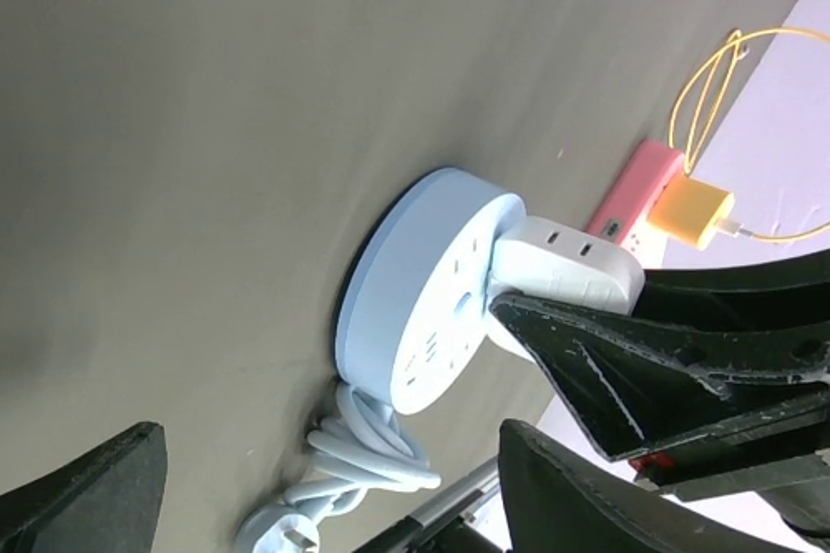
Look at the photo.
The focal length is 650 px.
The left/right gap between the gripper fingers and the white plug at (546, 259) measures 8 cm right.
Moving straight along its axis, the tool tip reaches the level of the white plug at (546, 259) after 10 cm.
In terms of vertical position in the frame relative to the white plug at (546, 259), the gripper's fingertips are further down.
